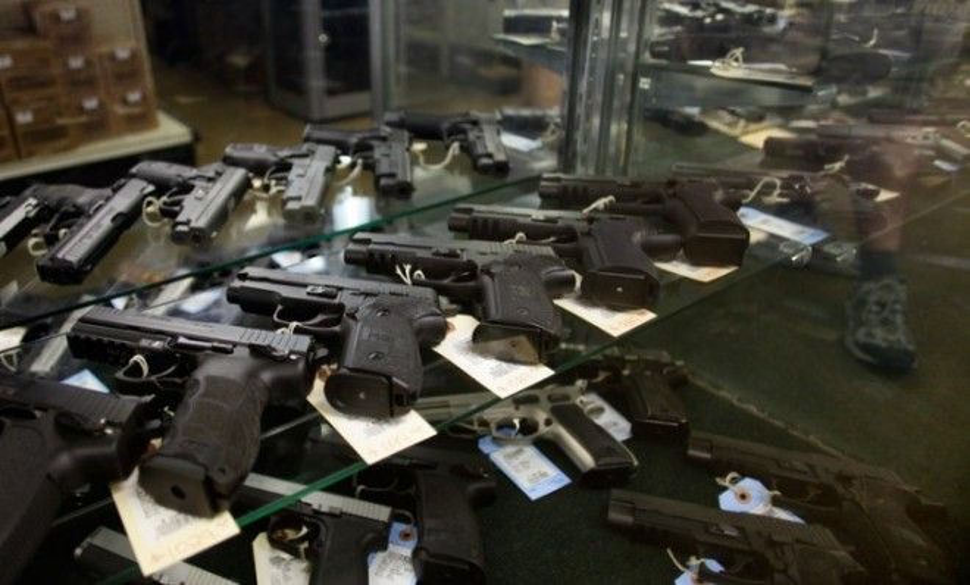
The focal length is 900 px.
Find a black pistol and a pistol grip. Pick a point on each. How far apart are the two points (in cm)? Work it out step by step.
Black pistol: pixel (206, 390), depth ≈ 57.4 cm
Pistol grip: pixel (215, 432), depth ≈ 53.8 cm
Offset in the image plane ≈ 2.7 cm
Depth offset = 57.4 - 53.8 = 3.6 cm
Total distance = sqrt(offset in the image plane^2 + depth offset^2) = sqrt(2.7^2 + 3.6^2) = 4.5 cm
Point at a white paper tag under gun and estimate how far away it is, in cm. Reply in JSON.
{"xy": [165, 528], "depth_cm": 51.9}
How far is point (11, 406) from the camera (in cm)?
57.5
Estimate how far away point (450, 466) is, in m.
0.84
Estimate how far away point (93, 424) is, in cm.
54.6
